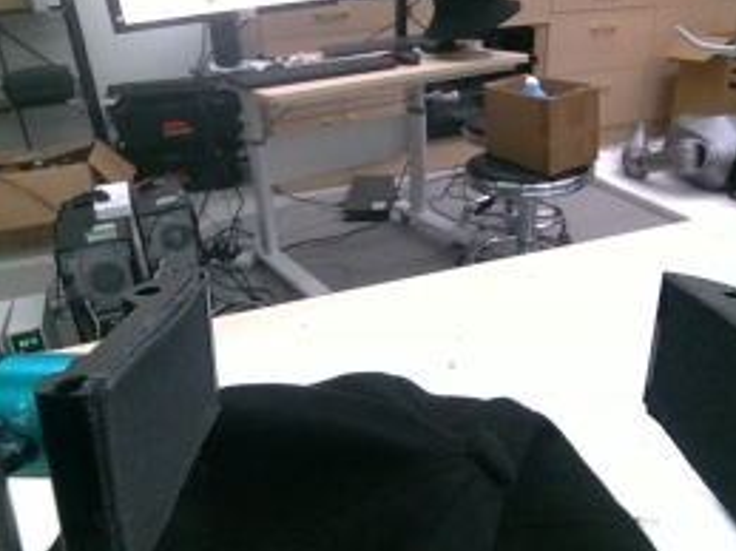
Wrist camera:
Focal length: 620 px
### The point at (356, 80): less than 12 ft from camera? Write 1 for yes and 0 for no.
1

### Along the viewing direction, how far away is the point at (410, 132)?
6.9 ft

### Tell me the distance from the viewpoint to the point at (635, 441).
1.1 ft

### How much distance separates the camera from the point at (382, 214)?
7.8 ft

